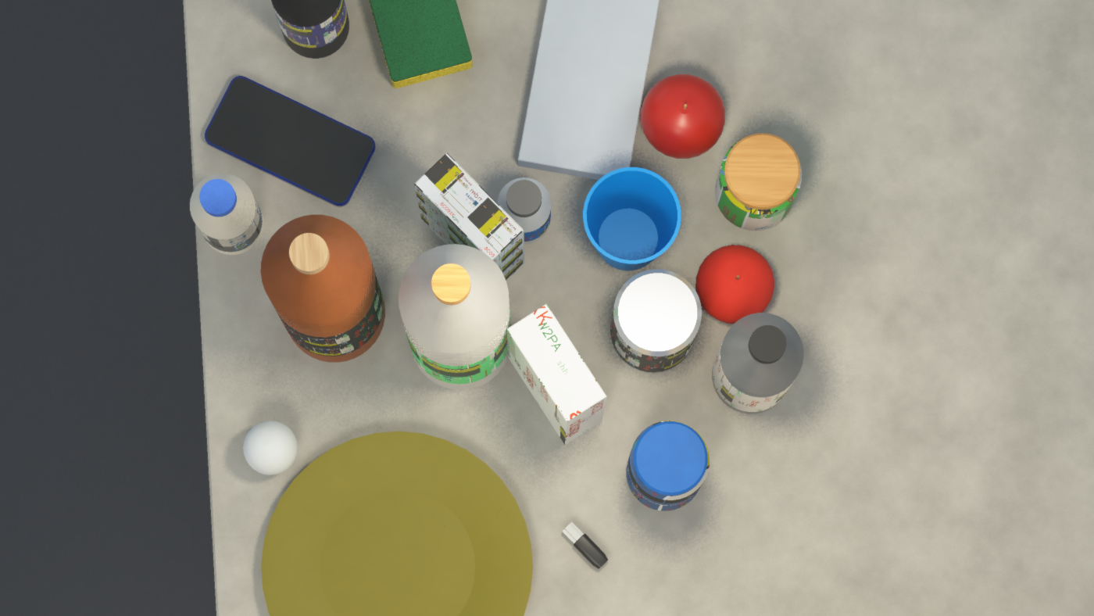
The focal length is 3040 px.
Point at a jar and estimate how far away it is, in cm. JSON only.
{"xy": [667, 465], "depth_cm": 250.3}
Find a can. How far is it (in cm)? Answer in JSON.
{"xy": [655, 320], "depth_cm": 254.2}
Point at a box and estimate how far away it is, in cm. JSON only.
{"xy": [469, 215], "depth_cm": 249.9}
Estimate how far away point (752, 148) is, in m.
2.571
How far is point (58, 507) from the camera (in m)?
3.468
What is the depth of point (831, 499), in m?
2.630
